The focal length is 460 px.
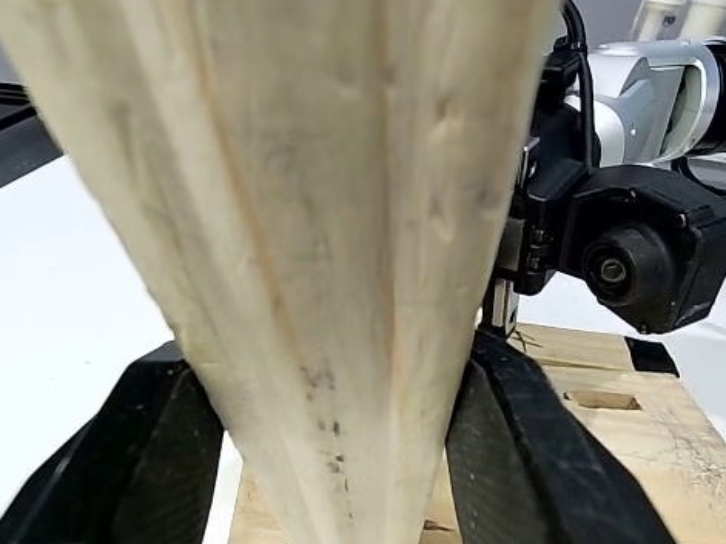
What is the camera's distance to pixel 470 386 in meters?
0.07

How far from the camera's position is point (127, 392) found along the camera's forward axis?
6.4 cm

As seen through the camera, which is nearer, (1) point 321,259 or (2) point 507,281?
(1) point 321,259

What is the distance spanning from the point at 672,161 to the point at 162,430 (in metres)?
0.33

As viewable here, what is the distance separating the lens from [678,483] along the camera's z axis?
0.20 m

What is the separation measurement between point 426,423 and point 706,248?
0.407 ft

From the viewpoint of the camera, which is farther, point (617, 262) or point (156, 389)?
point (617, 262)

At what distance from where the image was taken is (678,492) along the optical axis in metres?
0.20

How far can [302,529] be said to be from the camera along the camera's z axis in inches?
4.33

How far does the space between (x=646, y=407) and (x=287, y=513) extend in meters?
0.20

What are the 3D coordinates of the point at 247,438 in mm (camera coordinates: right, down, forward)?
(-21, 30, 80)

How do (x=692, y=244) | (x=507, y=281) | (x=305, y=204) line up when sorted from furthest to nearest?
1. (x=507, y=281)
2. (x=692, y=244)
3. (x=305, y=204)

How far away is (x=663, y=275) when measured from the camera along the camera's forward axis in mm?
157

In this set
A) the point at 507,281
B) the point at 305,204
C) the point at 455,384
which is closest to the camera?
the point at 305,204

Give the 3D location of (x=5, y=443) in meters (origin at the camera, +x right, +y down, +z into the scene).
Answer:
(-0.170, 0.081, 0.212)

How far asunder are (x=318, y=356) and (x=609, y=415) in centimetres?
21.8

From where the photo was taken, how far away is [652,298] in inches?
6.31

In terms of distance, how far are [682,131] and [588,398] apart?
0.15 m

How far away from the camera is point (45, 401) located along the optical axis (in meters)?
0.23

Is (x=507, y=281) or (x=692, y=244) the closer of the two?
(x=692, y=244)

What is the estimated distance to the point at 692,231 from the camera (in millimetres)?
149

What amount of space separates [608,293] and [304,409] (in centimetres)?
13.9

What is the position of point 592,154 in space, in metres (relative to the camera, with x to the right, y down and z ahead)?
(0.096, -0.049, 0.205)
